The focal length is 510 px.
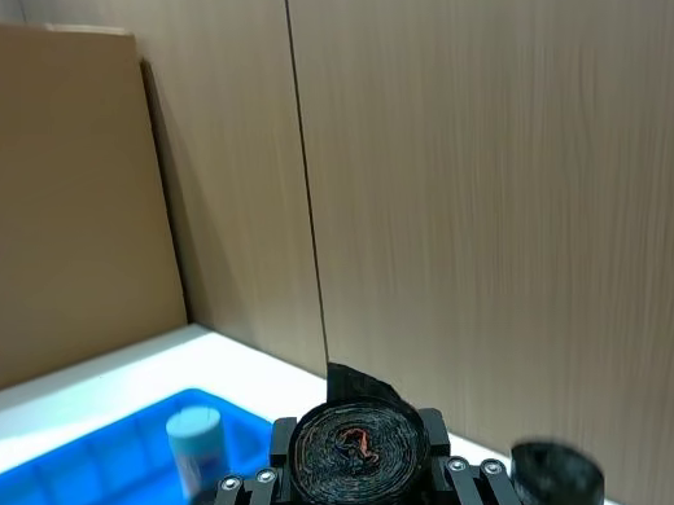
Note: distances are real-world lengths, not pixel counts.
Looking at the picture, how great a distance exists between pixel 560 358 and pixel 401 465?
0.36 meters

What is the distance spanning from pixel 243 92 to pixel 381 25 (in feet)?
0.84

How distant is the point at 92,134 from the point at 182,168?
146 mm

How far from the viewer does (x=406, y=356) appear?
23.01 inches

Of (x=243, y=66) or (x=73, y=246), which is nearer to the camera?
(x=243, y=66)

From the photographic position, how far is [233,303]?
0.85 m

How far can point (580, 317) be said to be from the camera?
0.42 m

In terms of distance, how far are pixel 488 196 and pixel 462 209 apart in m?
0.03

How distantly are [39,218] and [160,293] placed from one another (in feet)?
0.77

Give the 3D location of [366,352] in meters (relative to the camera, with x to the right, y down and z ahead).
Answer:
(0.037, 0.126, 0.634)

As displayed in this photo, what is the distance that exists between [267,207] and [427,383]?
326 mm

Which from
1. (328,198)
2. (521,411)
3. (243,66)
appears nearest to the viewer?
(521,411)

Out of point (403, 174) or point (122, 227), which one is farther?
point (122, 227)

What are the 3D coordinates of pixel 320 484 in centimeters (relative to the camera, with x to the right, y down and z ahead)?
(-0.4, 5.9, 12.7)

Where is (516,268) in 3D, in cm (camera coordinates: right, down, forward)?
(16.1, 1.5, 45.4)

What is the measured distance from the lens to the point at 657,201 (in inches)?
14.12

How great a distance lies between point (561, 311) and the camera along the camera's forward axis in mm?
431

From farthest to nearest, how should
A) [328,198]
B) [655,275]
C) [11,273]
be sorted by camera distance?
[11,273]
[328,198]
[655,275]

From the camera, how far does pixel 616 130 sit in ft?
1.21

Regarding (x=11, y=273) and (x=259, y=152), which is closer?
(x=259, y=152)

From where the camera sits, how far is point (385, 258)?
57.4 cm

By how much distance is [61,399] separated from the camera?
0.73m

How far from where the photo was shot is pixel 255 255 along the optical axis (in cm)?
77.0
